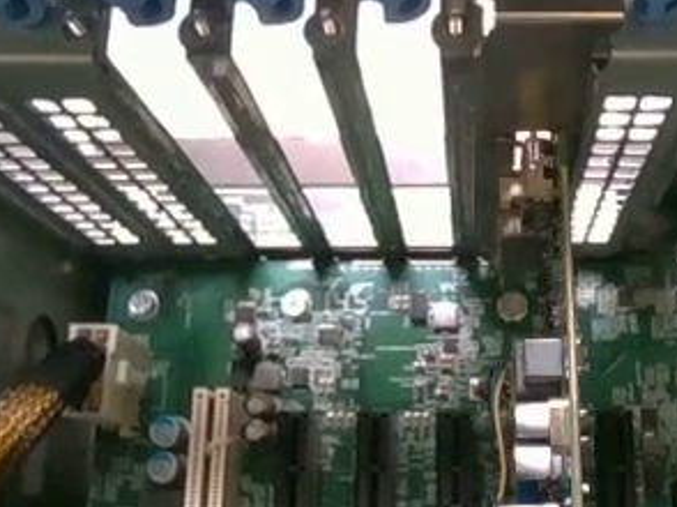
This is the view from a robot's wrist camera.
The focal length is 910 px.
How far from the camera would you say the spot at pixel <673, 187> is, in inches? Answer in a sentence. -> From the lens, the spot at pixel <673, 187> is about 9.2 in away.
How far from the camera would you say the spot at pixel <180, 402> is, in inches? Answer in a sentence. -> From the lens, the spot at pixel <180, 402> is about 9.7 in away.
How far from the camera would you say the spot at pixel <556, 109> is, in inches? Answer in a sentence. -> From the lens, the spot at pixel <556, 109> is about 6.4 in away.
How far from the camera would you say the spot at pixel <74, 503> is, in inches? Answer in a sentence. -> From the lens, the spot at pixel <74, 503> is about 9.4 in away.
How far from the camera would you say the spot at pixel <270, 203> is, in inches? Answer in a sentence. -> From the lens, the spot at pixel <270, 203> is about 8.6 in away.
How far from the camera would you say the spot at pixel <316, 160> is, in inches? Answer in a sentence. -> From the lens, the spot at pixel <316, 160> is about 7.7 in away.
